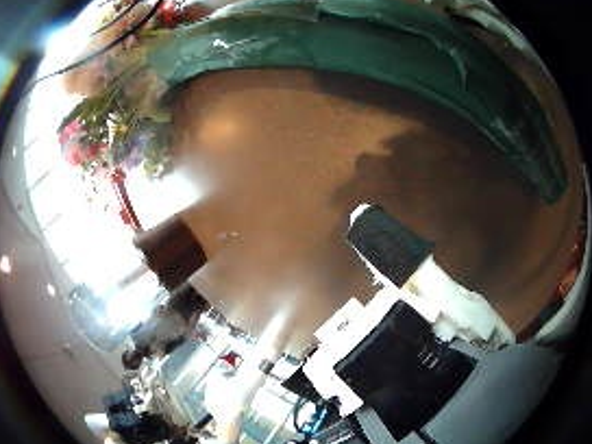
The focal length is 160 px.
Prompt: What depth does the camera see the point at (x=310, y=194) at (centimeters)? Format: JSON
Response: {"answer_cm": 11}

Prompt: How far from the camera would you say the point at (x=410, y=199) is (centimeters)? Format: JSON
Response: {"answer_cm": 8}

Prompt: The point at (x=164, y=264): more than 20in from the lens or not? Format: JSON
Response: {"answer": false}

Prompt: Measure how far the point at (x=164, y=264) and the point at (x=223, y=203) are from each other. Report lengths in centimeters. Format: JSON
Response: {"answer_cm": 15}

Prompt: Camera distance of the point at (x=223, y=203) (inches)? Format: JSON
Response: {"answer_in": 7}

